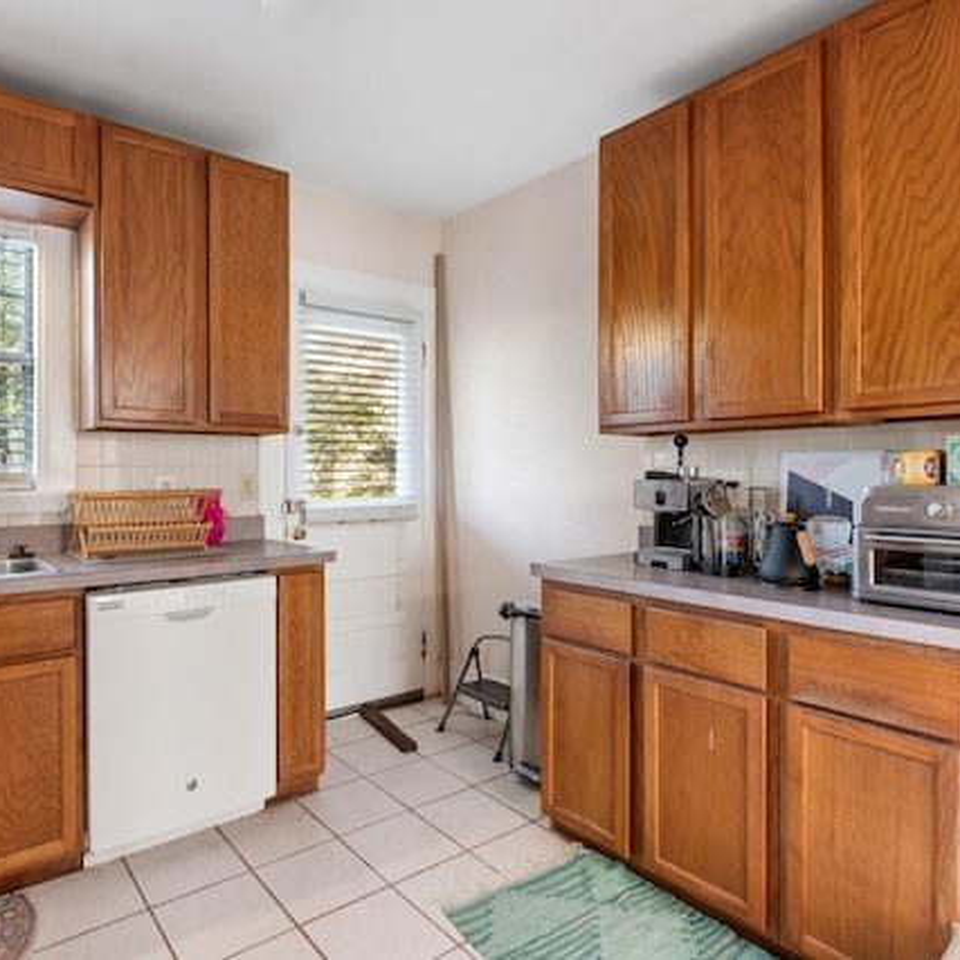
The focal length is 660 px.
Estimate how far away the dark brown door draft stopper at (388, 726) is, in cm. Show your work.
Opposite edges: (363, 705), (413, 753)
Physical size ≈ 33.3 cm
Apparent size = sqrt((413 - 363)^2 + (753 - 705)^2) = 69 px
Depth = focal length * physical size / apparent size = 660 * 33.3 / 69 = 318.5 cm
